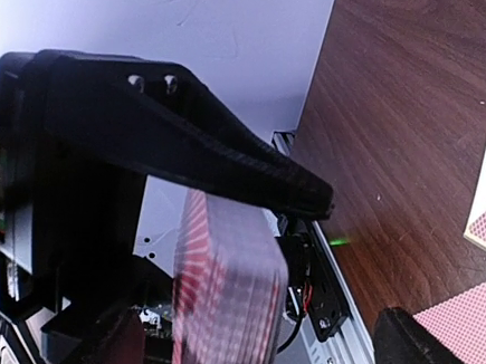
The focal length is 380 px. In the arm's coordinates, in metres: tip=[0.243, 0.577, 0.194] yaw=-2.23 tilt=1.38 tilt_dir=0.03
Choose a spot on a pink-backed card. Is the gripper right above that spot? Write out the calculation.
Pink-backed card: at (468, 323)
Going straight down, the gripper lands at: (258, 333)
Gap right in the image ~ -0.087 m, ignoring height (the point only appears right of the landing spot because of the viewpoint)
Gap up in the image ~ -0.021 m, ignoring height (the point only appears above the landing spot because of the viewpoint)
Image right, in the arm's axes = (cos(yaw), sin(yaw)) = (cos(-2.23), sin(-2.23)) = (-0.612, -0.790)
Image up, in the arm's axes = (-sin(yaw), cos(yaw)) = (0.790, -0.612)
Move = gap right * image right + gap up * image up = -0.087 * (-0.612, -0.790) + (-0.021) * (0.790, -0.612) = (0.037, 0.082) m
Target = tip + move = (0.243, 0.577) + (0.037, 0.082) = (0.280, 0.659) m
Distance to move = sqrt(0.037**2 + 0.082**2) = 0.090 m
Lined up (within 0.02 m)? 0.090 >= 0.02, so no
